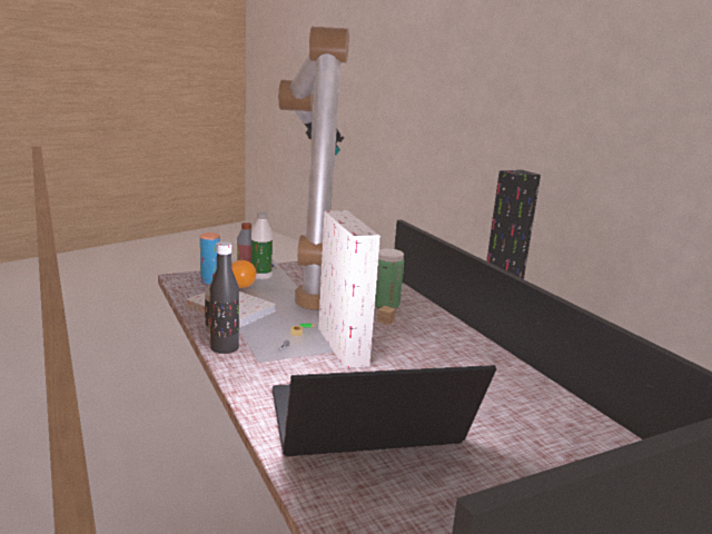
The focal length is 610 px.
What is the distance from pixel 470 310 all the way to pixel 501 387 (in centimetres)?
49.7

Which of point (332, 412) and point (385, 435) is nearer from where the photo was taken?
point (332, 412)

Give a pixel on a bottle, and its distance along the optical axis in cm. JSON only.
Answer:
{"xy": [224, 304], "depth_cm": 123.9}

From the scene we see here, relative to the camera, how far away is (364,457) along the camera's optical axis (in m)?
0.977

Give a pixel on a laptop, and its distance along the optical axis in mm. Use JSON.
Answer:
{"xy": [378, 408], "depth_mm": 922}

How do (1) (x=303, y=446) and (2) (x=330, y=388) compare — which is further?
(1) (x=303, y=446)

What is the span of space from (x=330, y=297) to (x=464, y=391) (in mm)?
457

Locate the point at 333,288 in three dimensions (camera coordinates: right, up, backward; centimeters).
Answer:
(-4.8, -4.6, -129.3)

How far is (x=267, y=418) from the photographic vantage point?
3.483ft

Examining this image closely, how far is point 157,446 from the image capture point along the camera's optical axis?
2412 millimetres

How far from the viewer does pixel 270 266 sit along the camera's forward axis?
5.618 feet

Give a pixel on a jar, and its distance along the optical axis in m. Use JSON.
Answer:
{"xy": [388, 278], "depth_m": 1.521}

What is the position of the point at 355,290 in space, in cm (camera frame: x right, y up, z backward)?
(-0.1, -4.7, -119.4)

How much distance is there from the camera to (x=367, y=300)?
3.970 ft

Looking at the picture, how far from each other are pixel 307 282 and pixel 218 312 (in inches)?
12.82

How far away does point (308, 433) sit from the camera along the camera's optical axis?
933mm

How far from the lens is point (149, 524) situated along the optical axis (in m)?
2.019

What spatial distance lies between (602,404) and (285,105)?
1.036 m

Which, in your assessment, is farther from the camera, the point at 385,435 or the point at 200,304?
the point at 200,304

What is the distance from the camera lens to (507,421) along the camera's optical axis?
110.6cm
